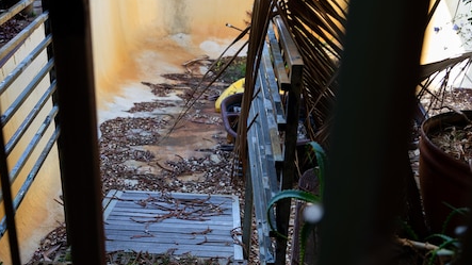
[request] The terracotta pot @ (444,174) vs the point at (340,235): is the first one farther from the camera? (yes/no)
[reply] Yes.
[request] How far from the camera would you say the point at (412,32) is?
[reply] From the viewpoint of this photo, the point at (412,32) is 100.3 centimetres away.
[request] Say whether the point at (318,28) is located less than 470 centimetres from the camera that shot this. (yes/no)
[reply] Yes.
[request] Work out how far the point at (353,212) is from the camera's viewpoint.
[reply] Along the camera's viewing axis, the point at (353,212) is 105.0 centimetres out.
